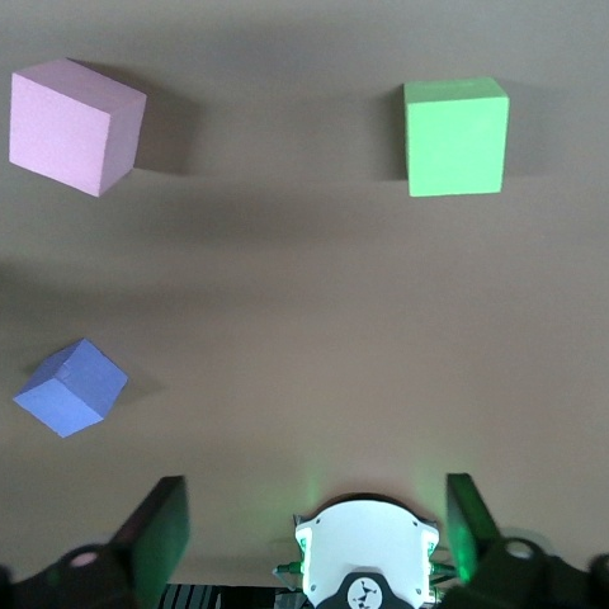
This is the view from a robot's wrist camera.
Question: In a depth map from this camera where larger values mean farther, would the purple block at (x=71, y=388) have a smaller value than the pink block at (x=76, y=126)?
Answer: No.

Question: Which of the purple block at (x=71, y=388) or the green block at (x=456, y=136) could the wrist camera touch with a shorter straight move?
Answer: The green block.

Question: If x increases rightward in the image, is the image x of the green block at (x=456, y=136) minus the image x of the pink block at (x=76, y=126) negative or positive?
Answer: Positive.

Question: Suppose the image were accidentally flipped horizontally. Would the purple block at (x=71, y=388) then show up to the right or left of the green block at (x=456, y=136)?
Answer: Right.

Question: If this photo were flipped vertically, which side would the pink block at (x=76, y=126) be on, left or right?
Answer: Left.

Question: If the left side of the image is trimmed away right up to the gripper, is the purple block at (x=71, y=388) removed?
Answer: Yes.

